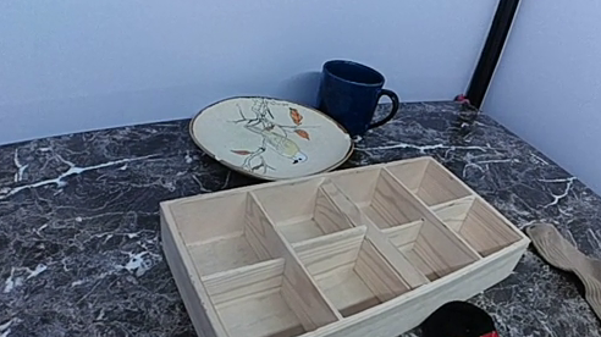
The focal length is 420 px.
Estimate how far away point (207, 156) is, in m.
0.483
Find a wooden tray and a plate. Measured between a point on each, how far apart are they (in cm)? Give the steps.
Wooden tray: pixel (301, 272), depth ≈ 30.0 cm
Plate: pixel (268, 138), depth ≈ 52.6 cm
Gap across the image ≈ 13.9 cm
Depth gap = 52.6 - 30.0 = 22.6 cm
Straight-line distance = sqrt(gap across the image^2 + depth gap^2) = sqrt(13.9^2 + 22.6^2) = 26.5 cm
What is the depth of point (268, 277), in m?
0.314
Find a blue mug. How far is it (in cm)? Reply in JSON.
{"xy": [352, 89], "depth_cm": 55.3}
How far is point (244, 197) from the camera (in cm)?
35.8
